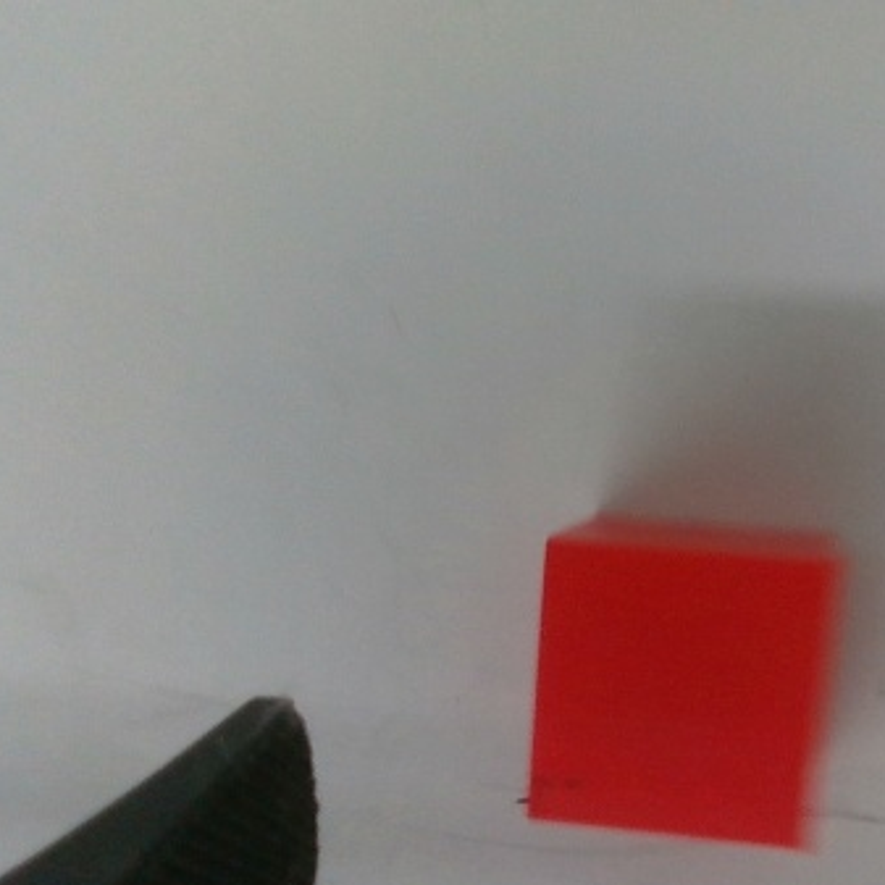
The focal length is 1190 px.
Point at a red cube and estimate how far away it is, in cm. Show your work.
Location: (691, 607)
Endpoints: (539, 668), (824, 691)
Size in pixels = sqrt((824 - 539)^2 + (691 - 668)^2) = 286 px
Actual size: about 4.8 cm
Depth = focal length * actual size / size in pixels = 1190 * 4.8 / 286 = 20.0 cm
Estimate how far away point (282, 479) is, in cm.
27.1
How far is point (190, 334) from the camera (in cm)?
27.3
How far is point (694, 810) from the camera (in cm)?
20.1
